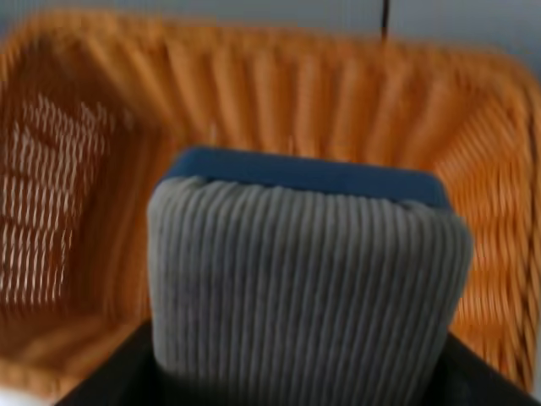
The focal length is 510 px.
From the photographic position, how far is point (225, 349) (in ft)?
0.259

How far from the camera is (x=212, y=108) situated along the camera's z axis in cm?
31.9

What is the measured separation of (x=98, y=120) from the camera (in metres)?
0.354

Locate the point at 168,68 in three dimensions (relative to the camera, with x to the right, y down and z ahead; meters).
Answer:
(-0.056, -0.077, 0.287)

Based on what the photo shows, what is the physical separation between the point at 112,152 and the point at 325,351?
1.035 feet

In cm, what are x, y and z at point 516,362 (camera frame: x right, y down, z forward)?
(10.6, 6.6, 21.9)

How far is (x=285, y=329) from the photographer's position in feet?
0.250

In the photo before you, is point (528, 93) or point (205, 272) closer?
point (205, 272)

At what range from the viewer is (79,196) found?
35.2 centimetres

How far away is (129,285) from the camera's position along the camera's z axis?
34.2 centimetres

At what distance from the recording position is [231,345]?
0.079 metres

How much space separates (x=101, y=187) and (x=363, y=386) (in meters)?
0.312

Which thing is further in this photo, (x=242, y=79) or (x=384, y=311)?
(x=242, y=79)

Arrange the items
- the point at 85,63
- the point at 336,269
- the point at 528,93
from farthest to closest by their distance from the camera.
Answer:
the point at 85,63
the point at 528,93
the point at 336,269

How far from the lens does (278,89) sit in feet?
0.929

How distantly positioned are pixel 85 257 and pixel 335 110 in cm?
19.5

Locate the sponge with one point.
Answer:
(304,288)

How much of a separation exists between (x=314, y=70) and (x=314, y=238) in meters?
0.205
